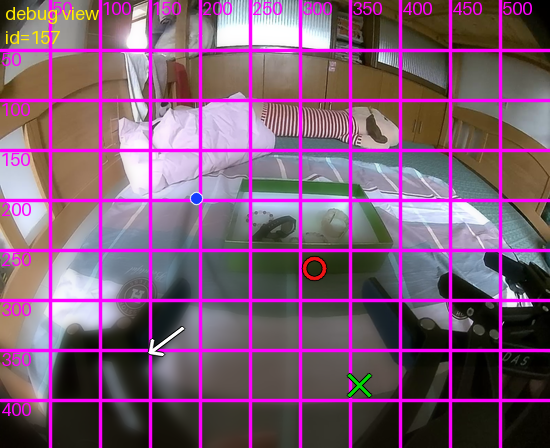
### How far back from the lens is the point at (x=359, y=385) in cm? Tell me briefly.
19.1 centimeters, roughly.

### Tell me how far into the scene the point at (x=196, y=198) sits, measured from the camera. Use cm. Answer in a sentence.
That's 51.8 centimeters.

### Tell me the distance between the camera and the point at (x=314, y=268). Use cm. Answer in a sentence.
Its depth is about 33.8 centimeters.

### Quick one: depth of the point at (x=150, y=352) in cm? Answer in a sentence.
It's 6.1 centimeters away.

